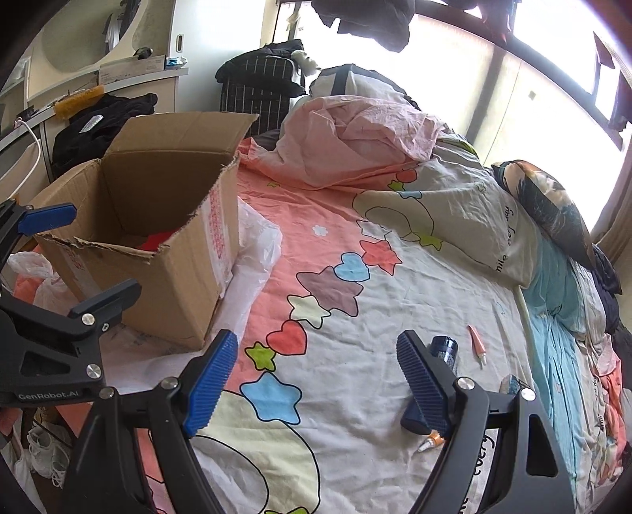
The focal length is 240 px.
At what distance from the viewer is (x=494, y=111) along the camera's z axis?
0.79 metres

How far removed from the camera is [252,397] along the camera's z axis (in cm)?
22.2

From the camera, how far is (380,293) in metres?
0.35

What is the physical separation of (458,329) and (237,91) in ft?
3.33

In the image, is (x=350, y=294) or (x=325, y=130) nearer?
(x=350, y=294)

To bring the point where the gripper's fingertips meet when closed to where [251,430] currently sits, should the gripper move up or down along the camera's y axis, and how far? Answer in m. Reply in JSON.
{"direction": "down", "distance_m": 0.123}

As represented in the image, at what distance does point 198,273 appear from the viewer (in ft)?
0.63

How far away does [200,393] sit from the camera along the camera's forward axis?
0.236 ft

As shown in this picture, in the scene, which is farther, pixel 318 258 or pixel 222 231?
pixel 318 258

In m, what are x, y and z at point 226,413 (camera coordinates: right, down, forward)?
(-0.092, 0.146, 0.204)

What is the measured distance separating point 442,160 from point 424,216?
0.17m

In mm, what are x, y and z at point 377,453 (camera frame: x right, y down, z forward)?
(64, 192, 197)

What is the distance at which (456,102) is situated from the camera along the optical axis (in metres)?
0.87

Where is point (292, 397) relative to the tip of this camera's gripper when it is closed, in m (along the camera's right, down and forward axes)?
(-0.027, 0.097, 0.102)

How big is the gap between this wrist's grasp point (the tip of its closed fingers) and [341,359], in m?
0.16

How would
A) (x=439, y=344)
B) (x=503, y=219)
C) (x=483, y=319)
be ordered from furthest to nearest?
(x=503, y=219) > (x=483, y=319) > (x=439, y=344)

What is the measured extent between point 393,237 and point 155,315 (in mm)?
403

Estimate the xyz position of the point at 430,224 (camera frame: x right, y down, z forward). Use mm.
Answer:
(240, -96, 466)

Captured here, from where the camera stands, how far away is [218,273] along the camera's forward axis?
24.2 cm

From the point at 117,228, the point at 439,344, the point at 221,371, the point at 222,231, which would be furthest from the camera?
the point at 117,228

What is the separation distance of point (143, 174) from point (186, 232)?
0.649 feet

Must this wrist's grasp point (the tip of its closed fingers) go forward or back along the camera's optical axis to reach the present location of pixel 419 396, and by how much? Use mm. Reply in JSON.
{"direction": "back", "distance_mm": 46}

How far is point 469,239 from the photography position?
43.6cm

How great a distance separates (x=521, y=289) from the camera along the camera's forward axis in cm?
41.4

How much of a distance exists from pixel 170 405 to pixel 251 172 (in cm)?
56.2

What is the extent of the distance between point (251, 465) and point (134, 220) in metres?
0.38
